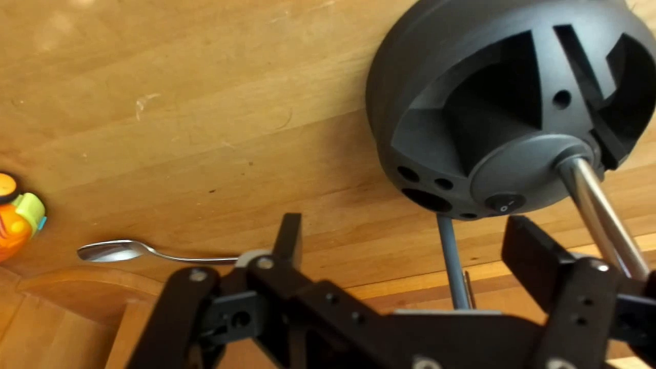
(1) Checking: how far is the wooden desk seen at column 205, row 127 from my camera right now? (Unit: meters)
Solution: Around 0.289 m
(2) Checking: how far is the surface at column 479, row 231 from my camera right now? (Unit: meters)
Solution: Around 0.406 m
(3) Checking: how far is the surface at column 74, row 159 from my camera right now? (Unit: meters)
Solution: Around 0.311 m
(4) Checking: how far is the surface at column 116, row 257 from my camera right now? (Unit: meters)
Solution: Around 0.399 m
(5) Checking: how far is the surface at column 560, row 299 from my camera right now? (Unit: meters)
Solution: Around 0.092 m
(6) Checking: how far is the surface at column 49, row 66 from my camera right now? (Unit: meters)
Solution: Around 0.247 m
